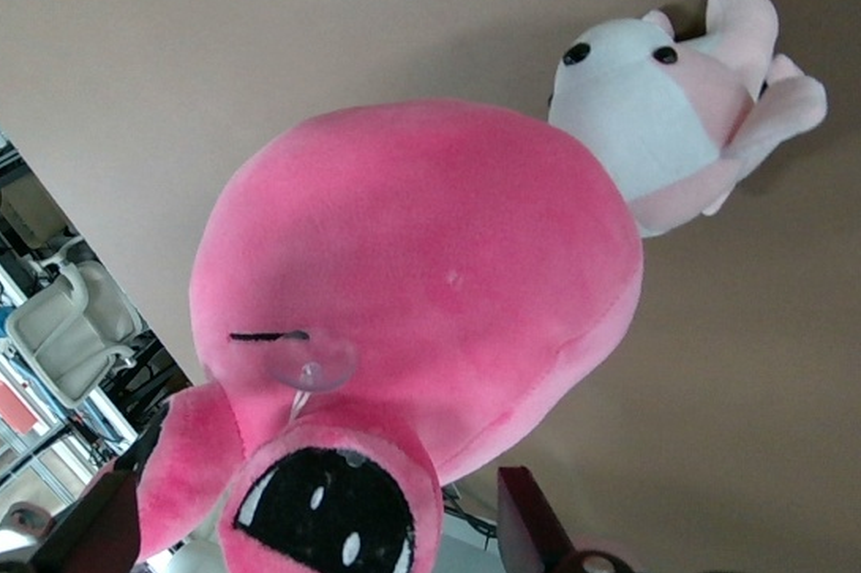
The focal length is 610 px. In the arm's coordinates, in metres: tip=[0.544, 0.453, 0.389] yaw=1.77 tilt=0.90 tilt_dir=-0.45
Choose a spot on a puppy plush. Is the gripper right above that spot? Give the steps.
Puppy plush: pixel (664, 112)
Where the gripper would land: (319, 479)
Error right in the picture ≈ 0.018 m
Error up in the picture ≈ -0.001 m
Picture right, in the arm's axes = (cos(yaw), sin(yaw)) = (cos(1.77), sin(1.77)) = (-0.198, 0.980)
Picture up, in the arm's axes = (-sin(yaw), cos(yaw)) = (-0.980, -0.198)
Move = error right × picture right + error up × picture up = 0.018 × (-0.198, 0.980) + (-0.001) × (-0.980, -0.198) = (-0.003, 0.018) m
Goal = tip + move = (0.544, 0.453) + (-0.003, 0.018) = (0.541, 0.471) m
Distance to move = √((-0.003)² + 0.018²) = 0.018 m
Lined up (within 0.02 m)? 0.018 < 0.02, so yes
